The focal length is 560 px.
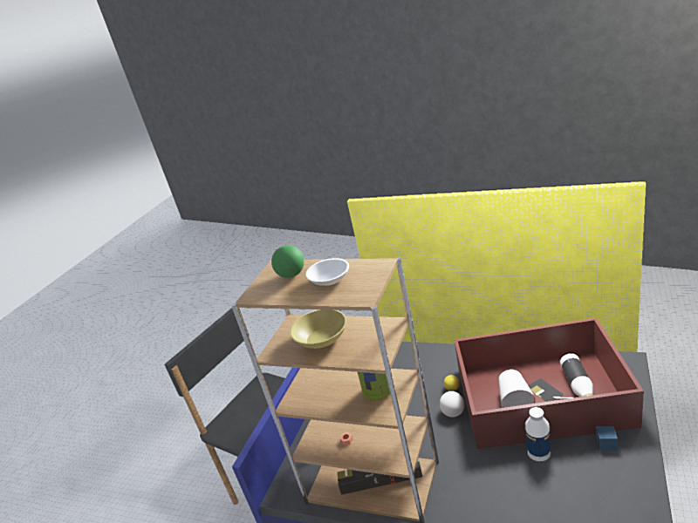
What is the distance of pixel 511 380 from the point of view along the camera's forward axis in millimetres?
1477

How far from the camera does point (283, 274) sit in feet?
3.65

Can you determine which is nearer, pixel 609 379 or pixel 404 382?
pixel 404 382

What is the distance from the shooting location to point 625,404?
52.31 inches

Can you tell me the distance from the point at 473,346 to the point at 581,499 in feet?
1.63

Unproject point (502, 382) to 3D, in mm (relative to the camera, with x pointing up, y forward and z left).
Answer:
(-323, 1494, -412)

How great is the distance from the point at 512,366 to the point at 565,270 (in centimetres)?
43.4

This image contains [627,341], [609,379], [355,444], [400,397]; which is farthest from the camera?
[627,341]

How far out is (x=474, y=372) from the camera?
5.415 feet

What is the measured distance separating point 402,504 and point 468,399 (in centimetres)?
29.8

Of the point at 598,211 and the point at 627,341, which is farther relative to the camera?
the point at 627,341

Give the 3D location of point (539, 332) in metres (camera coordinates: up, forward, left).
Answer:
(-0.202, 1.588, -0.542)

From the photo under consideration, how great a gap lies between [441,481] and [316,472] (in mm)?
326

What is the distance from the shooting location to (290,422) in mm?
1550

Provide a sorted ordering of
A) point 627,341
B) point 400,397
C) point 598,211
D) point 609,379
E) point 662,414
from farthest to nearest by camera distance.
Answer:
1. point 662,414
2. point 627,341
3. point 598,211
4. point 609,379
5. point 400,397

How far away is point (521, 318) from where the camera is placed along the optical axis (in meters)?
2.02

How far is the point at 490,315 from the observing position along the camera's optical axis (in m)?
2.06

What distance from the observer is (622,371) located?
55.33 inches

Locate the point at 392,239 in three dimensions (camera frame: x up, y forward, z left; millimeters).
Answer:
(81, 2023, -156)

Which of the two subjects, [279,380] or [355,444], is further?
[279,380]

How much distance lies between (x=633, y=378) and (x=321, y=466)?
0.81m

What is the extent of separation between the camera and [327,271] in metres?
1.12

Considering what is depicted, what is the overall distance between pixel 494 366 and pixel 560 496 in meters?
0.46
